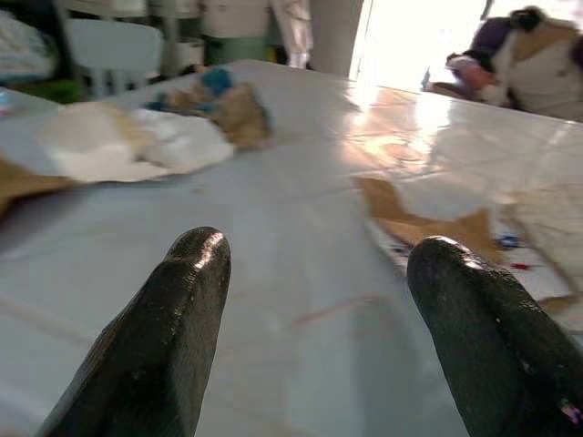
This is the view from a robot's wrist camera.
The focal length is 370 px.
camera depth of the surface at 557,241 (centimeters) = 32.1
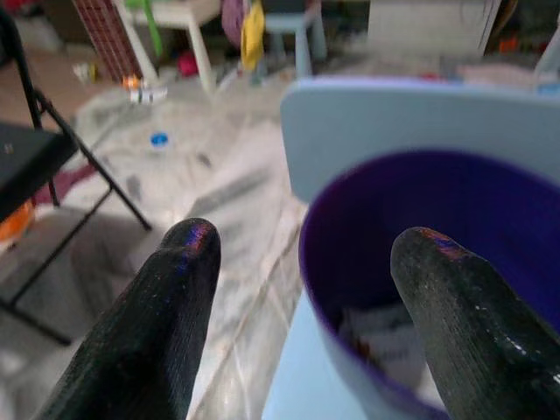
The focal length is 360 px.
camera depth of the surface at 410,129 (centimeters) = 43.5
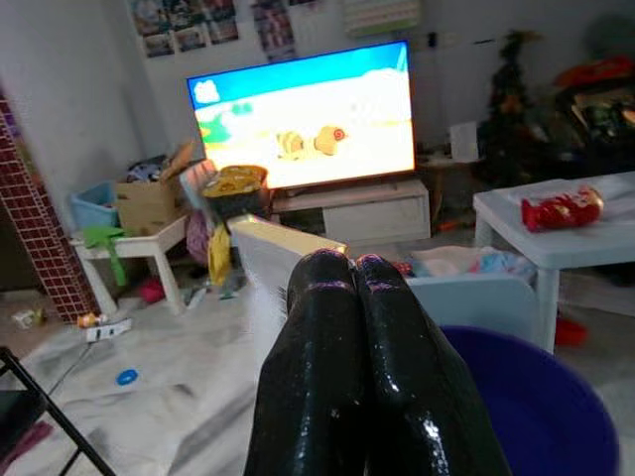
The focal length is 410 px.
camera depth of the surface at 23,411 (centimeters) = 89.2
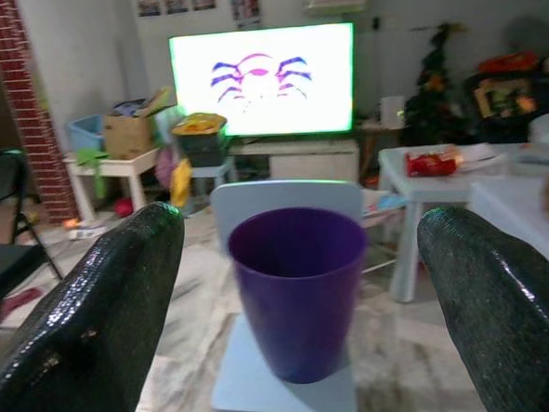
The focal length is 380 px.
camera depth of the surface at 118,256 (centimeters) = 6.9
